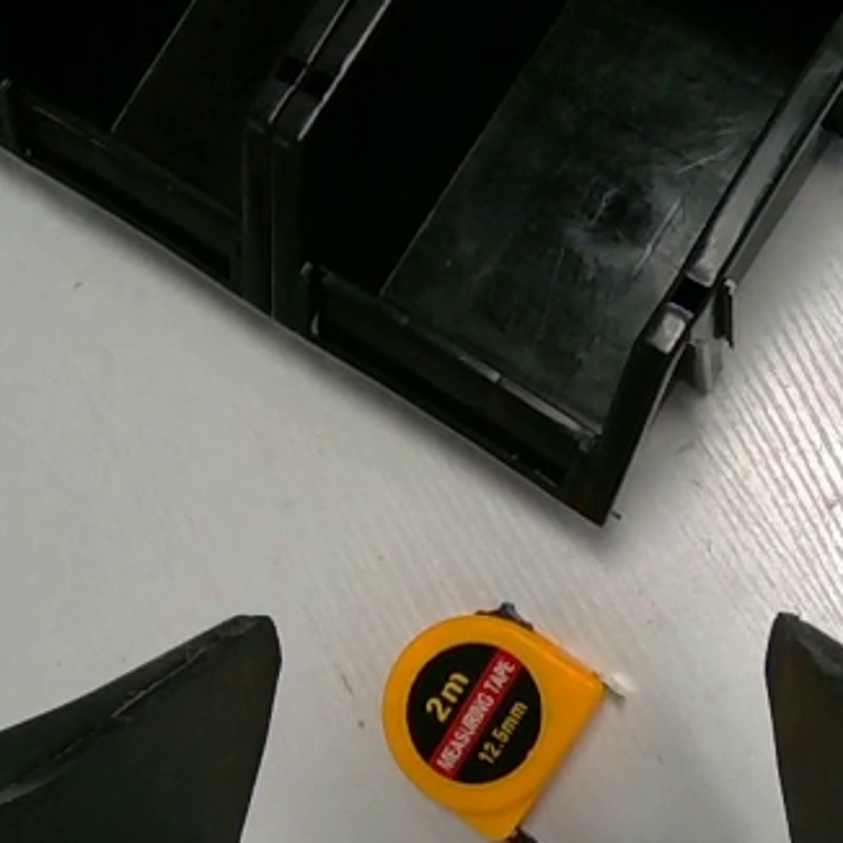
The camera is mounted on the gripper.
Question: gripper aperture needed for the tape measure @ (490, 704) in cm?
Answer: 5 centimetres

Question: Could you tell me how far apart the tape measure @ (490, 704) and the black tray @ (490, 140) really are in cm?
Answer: 18 centimetres

